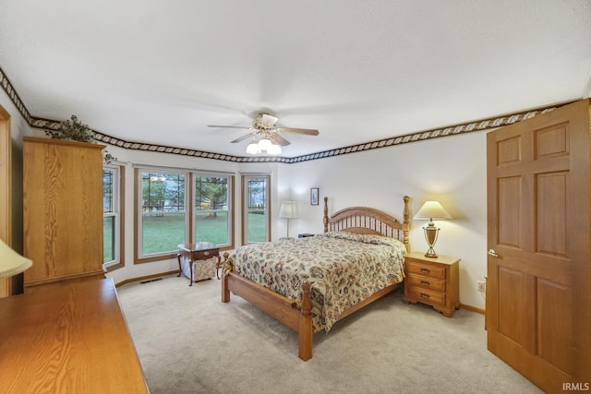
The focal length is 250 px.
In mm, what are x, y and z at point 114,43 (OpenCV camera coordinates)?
(-1167, -986, 1626)

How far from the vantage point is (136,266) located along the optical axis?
14.7 ft

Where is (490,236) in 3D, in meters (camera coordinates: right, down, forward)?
(1.86, 0.38, 2.41)

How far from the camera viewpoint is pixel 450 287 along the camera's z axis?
3146mm

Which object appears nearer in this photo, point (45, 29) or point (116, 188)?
point (45, 29)

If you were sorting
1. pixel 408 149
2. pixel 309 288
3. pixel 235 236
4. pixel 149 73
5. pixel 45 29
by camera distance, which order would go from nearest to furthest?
pixel 45 29 < pixel 149 73 < pixel 309 288 < pixel 408 149 < pixel 235 236

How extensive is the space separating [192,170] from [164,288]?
2.25 m

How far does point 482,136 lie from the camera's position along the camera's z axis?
3.26 metres

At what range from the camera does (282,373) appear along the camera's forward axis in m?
2.17

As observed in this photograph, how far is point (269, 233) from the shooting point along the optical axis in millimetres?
5883

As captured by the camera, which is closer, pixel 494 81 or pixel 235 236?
pixel 494 81

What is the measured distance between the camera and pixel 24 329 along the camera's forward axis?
1222 millimetres

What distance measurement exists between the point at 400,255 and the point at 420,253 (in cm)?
45

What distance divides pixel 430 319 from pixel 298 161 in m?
3.91

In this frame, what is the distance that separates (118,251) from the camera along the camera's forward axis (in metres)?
4.21

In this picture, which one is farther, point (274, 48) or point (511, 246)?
point (511, 246)

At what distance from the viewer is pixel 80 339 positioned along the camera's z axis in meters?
1.15

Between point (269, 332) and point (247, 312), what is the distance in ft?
1.88

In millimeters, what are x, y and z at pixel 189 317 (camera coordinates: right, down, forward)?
(-1316, 1505, 3146)

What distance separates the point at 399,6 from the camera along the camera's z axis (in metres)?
1.34

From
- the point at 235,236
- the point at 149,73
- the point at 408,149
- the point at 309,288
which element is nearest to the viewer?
the point at 149,73

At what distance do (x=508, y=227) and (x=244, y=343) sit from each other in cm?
274

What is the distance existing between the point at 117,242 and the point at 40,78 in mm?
2866
